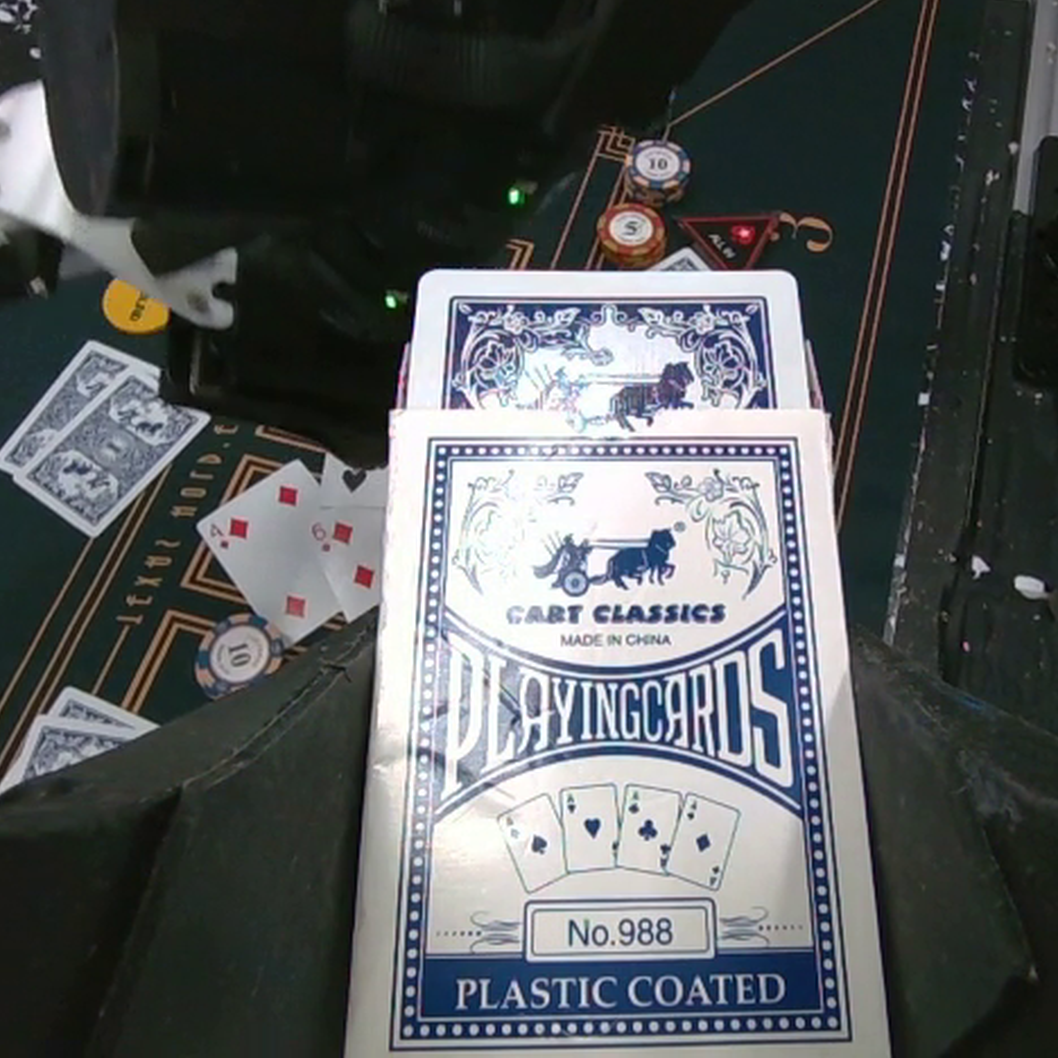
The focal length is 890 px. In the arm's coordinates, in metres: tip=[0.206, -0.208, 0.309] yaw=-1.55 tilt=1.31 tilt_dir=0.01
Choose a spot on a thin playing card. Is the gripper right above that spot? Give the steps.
Thin playing card: pixel (127, 435)
Going straight down, the gripper lands at: (614, 630)
Error right in the image: about -0.260 m
Error up in the image: about 0.199 m
Image right, in the arm's axes = (cos(yaw), sin(yaw)) = (cos(-1.55), sin(-1.55)) = (0.021, -1.000)
Image up, in the arm's axes = (-sin(yaw), cos(yaw)) = (1.000, 0.021)
Move = error right * image right + error up * image up = -0.260 * (0.021, -1.000) + 0.199 * (1.000, 0.021) = (0.194, 0.264) m
New position = tip + move = (0.206, -0.208) + (0.194, 0.264) = (0.400, 0.056) m
Distance to move = sqrt(0.194^2 + 0.264^2) = 0.328 m
Lined up (within 0.02 m)? 0.328 >= 0.02, so no
